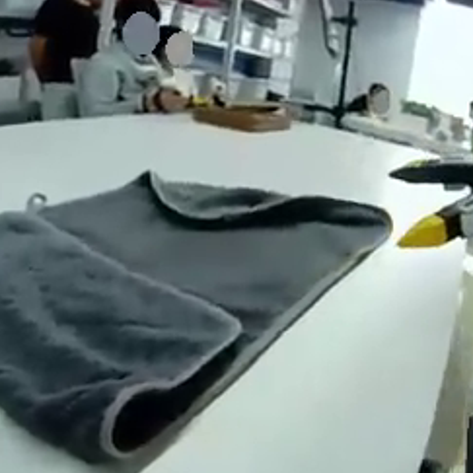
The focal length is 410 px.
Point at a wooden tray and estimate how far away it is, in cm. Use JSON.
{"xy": [263, 115], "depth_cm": 143.4}
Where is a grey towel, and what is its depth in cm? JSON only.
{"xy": [108, 310], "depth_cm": 27.9}
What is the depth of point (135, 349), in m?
0.24
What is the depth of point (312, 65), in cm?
536.8
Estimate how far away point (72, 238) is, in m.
0.39
